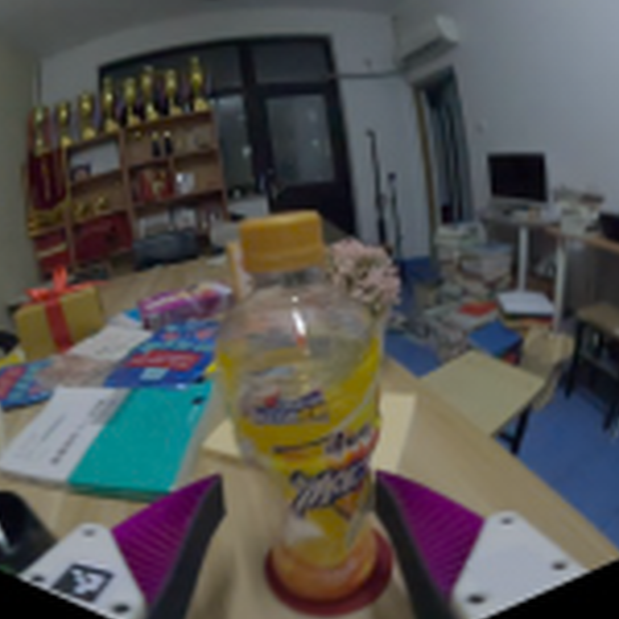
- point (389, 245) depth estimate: 4.373 metres
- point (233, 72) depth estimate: 3.275 metres
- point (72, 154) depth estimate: 2.785 metres
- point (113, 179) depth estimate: 3.017 metres
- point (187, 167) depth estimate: 3.279 metres
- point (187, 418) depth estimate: 0.371 metres
